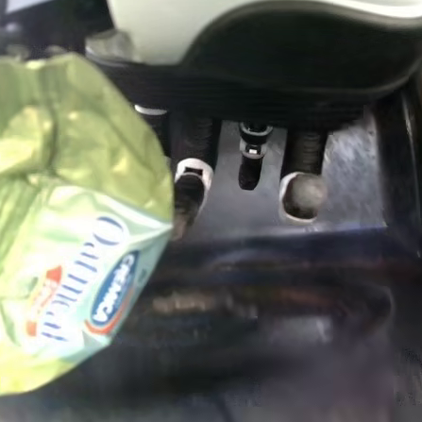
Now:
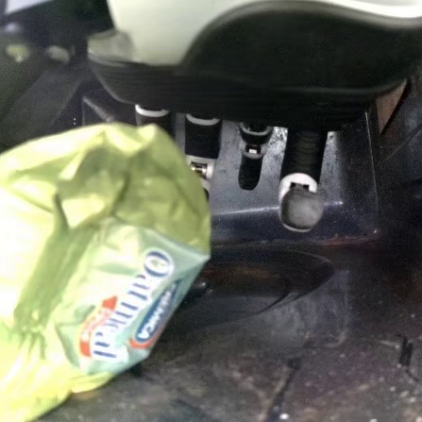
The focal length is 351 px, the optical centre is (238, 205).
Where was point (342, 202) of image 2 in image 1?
[385, 224]
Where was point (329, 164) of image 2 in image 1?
[372, 185]
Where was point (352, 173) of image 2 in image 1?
[395, 194]
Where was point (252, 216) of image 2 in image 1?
[293, 237]
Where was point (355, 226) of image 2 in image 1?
[399, 248]
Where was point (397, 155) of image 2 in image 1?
out of view
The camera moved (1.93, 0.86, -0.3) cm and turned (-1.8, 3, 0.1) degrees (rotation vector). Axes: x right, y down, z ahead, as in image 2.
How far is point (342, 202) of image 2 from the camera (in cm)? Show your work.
Same point in image 1: (385, 224)
Lens distortion: too large to triangulate
Depth: about 27.6 cm
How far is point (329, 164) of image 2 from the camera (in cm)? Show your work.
Same point in image 1: (372, 185)
Lens distortion: too large to triangulate
Depth: about 28.3 cm
